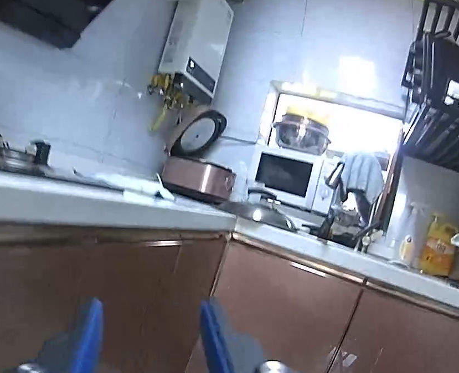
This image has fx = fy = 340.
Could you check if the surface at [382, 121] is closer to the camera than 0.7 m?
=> No
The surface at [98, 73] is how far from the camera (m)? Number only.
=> 1.126
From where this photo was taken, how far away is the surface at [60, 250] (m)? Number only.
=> 0.430
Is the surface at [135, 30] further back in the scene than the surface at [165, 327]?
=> Yes
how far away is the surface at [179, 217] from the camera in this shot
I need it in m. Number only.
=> 0.716
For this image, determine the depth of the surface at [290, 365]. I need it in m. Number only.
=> 0.938
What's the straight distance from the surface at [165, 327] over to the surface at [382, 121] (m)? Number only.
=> 1.384
